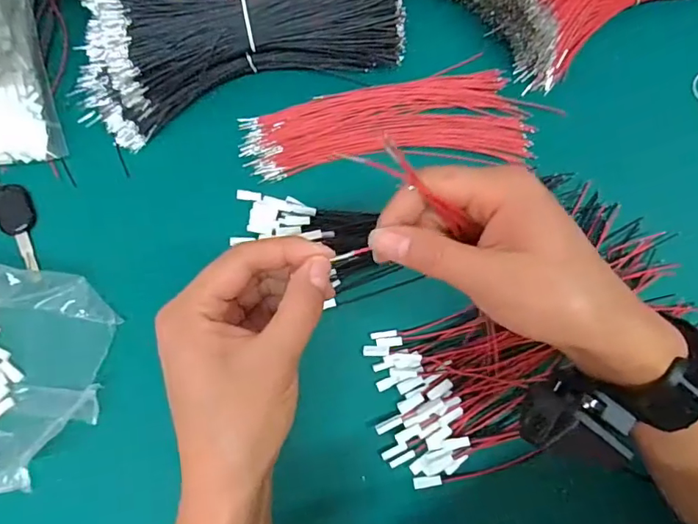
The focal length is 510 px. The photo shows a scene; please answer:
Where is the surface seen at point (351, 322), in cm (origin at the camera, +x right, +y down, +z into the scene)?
(0.2, 4.7, 38.5)

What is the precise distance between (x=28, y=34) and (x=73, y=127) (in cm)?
9.2

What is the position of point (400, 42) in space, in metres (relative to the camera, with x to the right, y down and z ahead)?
(0.042, -0.177, 0.413)

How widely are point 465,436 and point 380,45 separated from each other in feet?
1.014

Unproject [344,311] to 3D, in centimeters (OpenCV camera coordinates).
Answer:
(-0.3, 3.8, 38.7)

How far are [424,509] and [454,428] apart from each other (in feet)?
0.194

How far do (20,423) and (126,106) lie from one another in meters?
0.250

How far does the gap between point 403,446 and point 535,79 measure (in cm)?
31.7

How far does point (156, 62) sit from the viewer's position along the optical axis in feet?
1.235

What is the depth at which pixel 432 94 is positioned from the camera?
0.432 m

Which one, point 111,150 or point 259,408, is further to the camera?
point 111,150

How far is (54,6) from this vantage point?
0.448 meters

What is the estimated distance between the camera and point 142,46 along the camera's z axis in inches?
14.54

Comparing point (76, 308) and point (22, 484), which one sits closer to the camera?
point (22, 484)

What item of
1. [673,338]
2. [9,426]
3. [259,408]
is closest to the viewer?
[259,408]

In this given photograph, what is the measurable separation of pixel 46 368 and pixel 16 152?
174mm

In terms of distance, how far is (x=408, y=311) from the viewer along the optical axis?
1.256 ft

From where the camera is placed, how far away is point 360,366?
0.377m

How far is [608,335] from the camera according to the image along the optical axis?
0.739 feet

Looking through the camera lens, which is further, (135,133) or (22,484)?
(135,133)

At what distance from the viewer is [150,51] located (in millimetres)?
371

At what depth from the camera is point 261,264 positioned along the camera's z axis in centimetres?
23.8

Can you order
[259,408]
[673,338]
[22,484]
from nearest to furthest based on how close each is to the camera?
1. [259,408]
2. [673,338]
3. [22,484]
